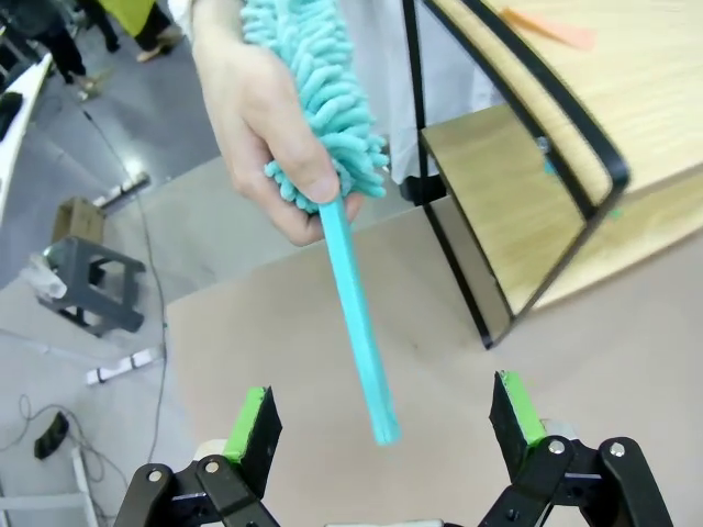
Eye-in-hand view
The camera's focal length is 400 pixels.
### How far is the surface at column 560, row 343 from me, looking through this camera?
Maybe 0.43 m.

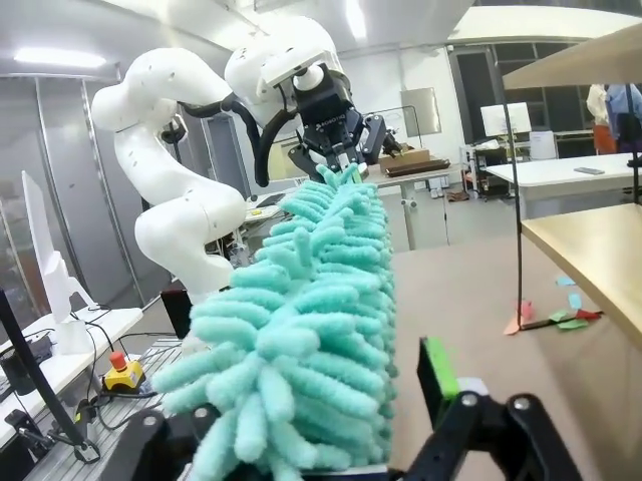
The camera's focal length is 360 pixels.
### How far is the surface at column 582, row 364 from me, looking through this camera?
Maybe 0.35 m.

